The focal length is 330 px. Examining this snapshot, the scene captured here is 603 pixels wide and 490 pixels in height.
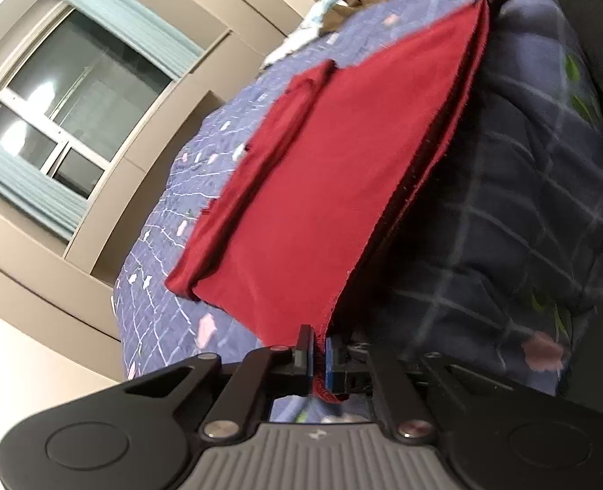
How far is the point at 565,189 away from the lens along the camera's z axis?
17.7 centimetres

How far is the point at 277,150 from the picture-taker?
0.44 m

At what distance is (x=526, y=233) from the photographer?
0.16 meters

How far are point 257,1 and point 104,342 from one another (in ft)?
8.32

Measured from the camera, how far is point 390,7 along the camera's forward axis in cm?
49.9

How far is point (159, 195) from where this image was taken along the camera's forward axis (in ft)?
6.29

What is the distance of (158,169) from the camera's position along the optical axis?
1.89 m

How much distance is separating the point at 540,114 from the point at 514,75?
33 millimetres

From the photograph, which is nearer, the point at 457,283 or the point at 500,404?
the point at 500,404

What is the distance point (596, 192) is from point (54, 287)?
2133mm

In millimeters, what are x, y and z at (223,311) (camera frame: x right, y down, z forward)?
(-78, 66, 320)

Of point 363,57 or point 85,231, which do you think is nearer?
point 363,57

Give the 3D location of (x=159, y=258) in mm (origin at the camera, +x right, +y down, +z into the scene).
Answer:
(-335, 30, 731)

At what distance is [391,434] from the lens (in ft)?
0.19

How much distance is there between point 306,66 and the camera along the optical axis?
2.135 feet

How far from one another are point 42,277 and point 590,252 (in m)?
2.14

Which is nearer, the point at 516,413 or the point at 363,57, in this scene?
the point at 516,413

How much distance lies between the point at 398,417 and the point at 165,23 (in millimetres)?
2864

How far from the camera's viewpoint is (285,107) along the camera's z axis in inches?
20.38

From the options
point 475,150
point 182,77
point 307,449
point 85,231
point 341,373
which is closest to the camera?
point 307,449

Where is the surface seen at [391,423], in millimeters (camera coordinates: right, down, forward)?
(18, 37, 60)

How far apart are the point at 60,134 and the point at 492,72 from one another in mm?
2726

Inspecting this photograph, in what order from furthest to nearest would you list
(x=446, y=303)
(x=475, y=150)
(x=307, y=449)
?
(x=475, y=150) > (x=446, y=303) > (x=307, y=449)
